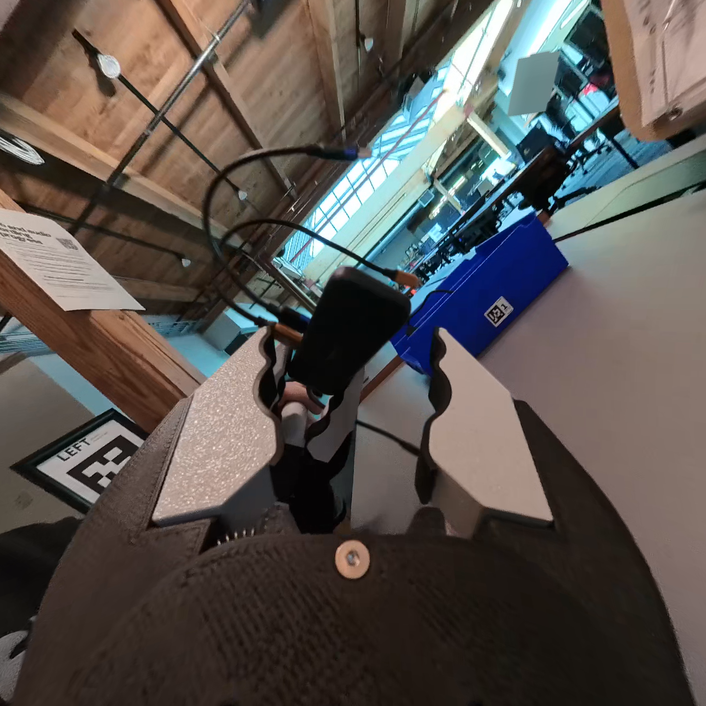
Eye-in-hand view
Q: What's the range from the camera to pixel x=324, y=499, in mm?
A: Roughly 270 millimeters
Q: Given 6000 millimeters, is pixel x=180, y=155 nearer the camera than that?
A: Yes
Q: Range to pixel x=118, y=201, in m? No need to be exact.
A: Roughly 2.95 meters
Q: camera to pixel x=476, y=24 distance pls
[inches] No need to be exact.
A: Roughly 184 inches
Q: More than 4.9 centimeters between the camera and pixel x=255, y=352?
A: Yes
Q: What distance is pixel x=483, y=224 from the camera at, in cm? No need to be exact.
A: Roughly 347 centimeters
